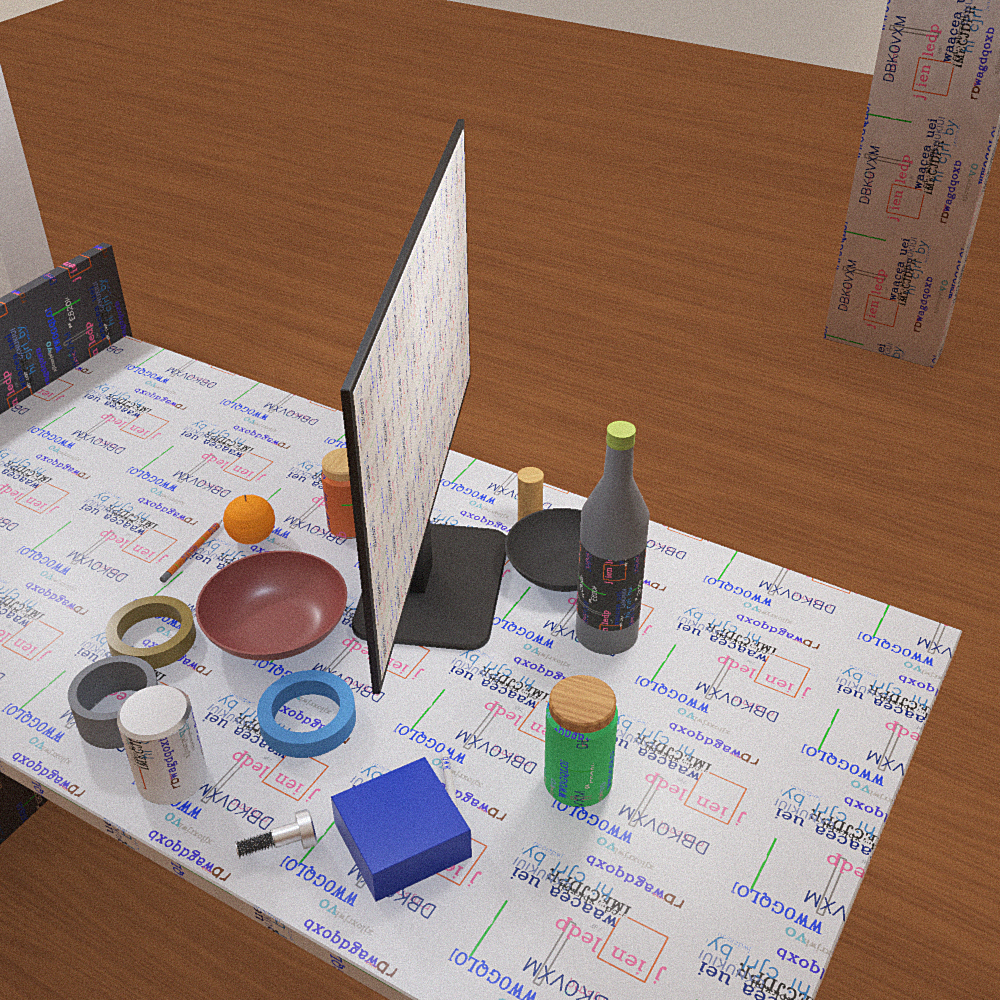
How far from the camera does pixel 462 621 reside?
4.741ft

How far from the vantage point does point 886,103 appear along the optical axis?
299.3 centimetres

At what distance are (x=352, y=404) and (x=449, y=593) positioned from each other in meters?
0.536

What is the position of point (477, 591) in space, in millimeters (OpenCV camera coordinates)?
(-28, 114, 1486)

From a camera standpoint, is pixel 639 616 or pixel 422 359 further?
pixel 639 616

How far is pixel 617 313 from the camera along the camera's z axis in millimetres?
3571

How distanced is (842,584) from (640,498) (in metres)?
1.476

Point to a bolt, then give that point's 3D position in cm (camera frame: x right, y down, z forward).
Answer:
[281, 836], at (-21.8, 33.5, 118.6)

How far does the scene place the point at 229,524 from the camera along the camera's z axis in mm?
1539

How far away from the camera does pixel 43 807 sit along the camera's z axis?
2.183 m

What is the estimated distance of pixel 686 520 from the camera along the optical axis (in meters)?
2.814

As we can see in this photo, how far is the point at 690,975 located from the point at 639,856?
132mm

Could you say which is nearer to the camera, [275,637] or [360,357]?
[360,357]

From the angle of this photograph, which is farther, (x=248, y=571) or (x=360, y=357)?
(x=248, y=571)

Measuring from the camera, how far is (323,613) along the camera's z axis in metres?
1.458

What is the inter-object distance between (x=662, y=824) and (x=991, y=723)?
1.359 m

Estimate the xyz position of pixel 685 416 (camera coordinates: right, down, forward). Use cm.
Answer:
(49.0, -22.1, 314.9)

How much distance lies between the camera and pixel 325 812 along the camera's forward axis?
1.240 meters
